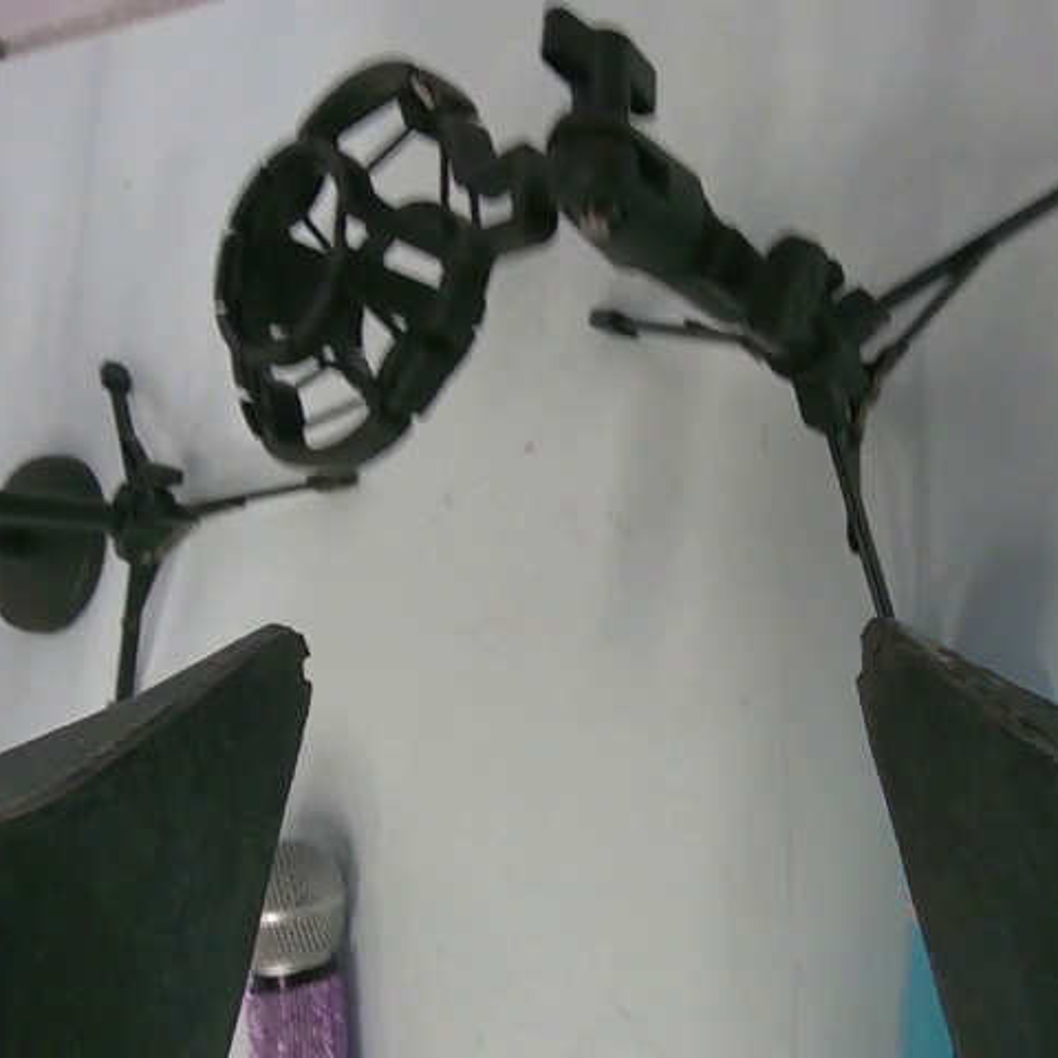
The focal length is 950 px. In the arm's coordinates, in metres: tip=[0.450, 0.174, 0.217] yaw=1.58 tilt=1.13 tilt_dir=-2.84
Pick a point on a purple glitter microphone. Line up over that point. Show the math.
Purple glitter microphone: at (294, 1003)
Where the gripper would land: (898, 668)
Offset right in the picture: about -0.247 m
Offset up in the picture: about -0.136 m
Picture right, in the arm's axes = (cos(yaw), sin(yaw)) = (cos(1.58), sin(1.58)) = (-0.009, 1.000)
Picture up, in the arm's axes = (-sin(yaw), cos(yaw)) = (-1.000, -0.009)
Move = offset right * picture right + offset up * picture up = -0.247 * (-0.009, 1.000) + (-0.136) * (-1.000, -0.009) = (0.138, -0.246) m
Target = tip + move = (0.450, 0.174) + (0.138, -0.246) = (0.588, -0.072) m
Length of the move = sqrt(0.138^2 + (-0.246)^2) = 0.282 m
Lined up before the move (within 0.02 m)? 0.282 >= 0.02, so no
